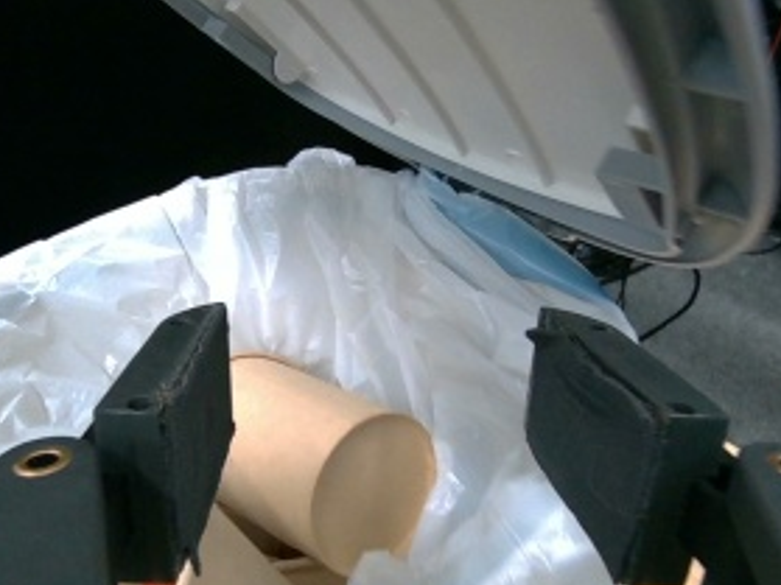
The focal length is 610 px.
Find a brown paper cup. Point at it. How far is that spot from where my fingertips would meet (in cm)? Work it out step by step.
Where the fingertips would meet: pixel (380, 368), depth ≈ 11.2 cm
Brown paper cup: pixel (342, 471), depth ≈ 18.0 cm
Forward = object depth − fingertip depth = 18.0 − 11.2 = 6.8 cm
Right of the fingertips ≈ -0.6 cm
Down from the fingertips ≈ 3.4 cm
Distance = √(forward² + right² + down²) = √(6.8² + (-0.6)² + 3.4²) = 7.6 cm
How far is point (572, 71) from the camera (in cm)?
11.2
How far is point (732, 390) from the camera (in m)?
1.279
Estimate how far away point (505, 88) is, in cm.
13.5
